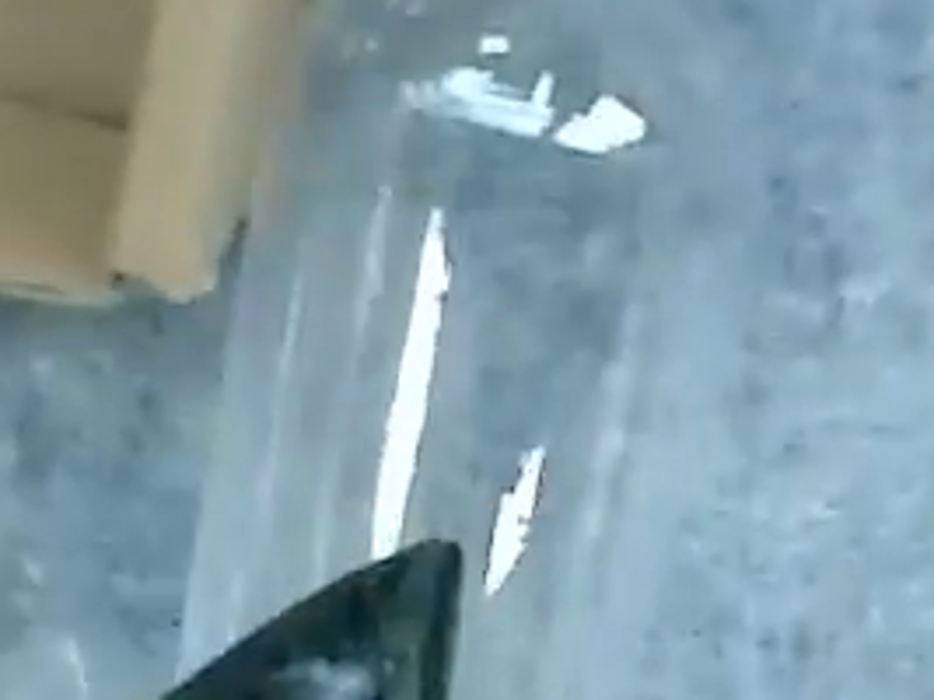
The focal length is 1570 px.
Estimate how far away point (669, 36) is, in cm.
14.7
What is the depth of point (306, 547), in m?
0.163
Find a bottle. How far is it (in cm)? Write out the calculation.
Location: (456, 222)
Edge pixels: (226, 363), (630, 428)
Apparent size = sqrt((630 - 226)^2 + (428 - 363)^2) = 409 px
Actual size: about 4.1 cm
Distance = focal length * actual size / apparent size = 1570 * 4.1 / 409 = 15.7 cm
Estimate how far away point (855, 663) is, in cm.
16.6
